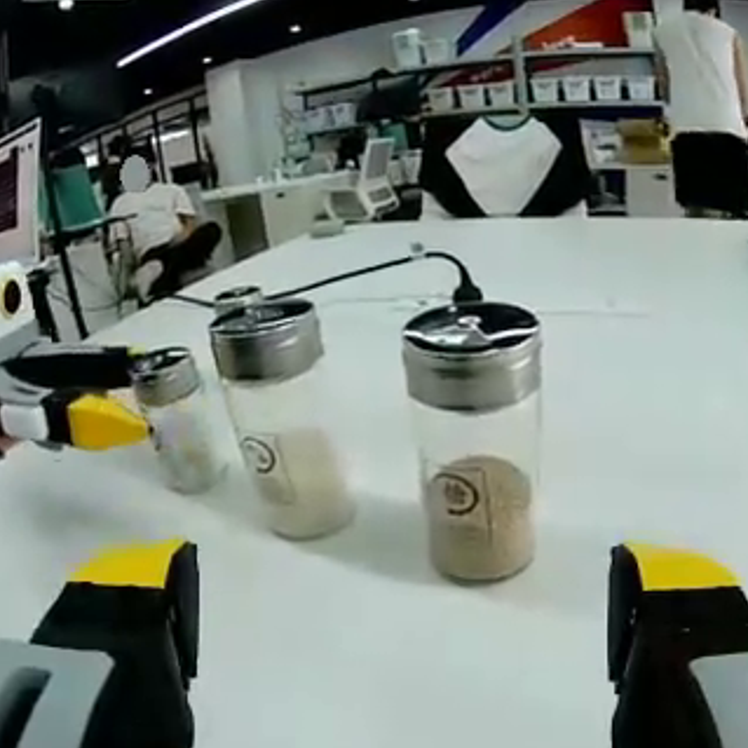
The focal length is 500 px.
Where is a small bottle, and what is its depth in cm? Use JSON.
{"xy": [472, 357], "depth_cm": 16.7}
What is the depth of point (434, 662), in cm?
17.0
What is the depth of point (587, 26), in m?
4.034
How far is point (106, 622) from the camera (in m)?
0.063
